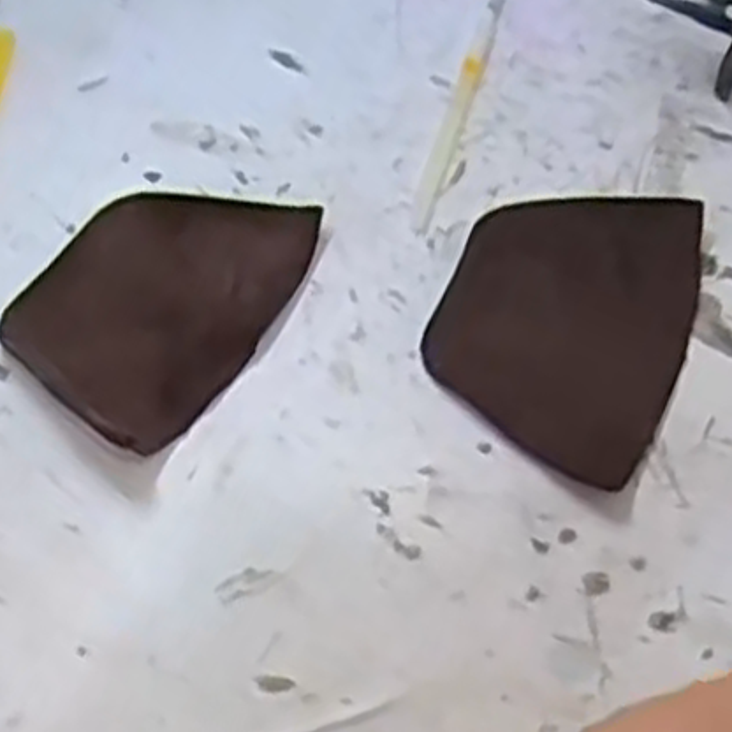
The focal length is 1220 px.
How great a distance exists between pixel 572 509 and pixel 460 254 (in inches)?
3.82

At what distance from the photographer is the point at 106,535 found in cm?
33.3

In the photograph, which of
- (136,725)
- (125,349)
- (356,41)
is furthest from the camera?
(356,41)

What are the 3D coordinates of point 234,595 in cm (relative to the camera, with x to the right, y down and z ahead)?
(-3.4, 5.9, 32.1)

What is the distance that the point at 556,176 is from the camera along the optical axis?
1.335ft

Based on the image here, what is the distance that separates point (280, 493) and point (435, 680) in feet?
0.219

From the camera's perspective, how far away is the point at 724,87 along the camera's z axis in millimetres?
426

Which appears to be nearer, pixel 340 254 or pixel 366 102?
pixel 340 254

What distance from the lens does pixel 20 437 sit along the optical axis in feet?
1.147

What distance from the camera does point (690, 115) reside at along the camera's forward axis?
0.425 metres

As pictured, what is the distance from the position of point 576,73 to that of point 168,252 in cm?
16.5

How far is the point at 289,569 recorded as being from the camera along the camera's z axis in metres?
0.324

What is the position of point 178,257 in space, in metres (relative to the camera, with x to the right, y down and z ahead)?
(-0.059, -0.034, 0.385)

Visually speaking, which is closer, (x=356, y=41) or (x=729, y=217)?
(x=729, y=217)

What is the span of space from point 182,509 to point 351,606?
0.055m

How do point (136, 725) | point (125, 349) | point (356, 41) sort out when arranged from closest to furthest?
1. point (136, 725)
2. point (125, 349)
3. point (356, 41)

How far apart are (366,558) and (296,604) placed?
22mm

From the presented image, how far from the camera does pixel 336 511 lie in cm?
33.5

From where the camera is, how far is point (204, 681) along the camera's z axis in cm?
30.8

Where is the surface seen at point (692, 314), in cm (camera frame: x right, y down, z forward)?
(9.9, -1.6, 37.2)

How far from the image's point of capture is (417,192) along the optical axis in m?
0.404

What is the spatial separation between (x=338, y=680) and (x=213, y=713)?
31 millimetres

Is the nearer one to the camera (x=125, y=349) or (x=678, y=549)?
(x=678, y=549)
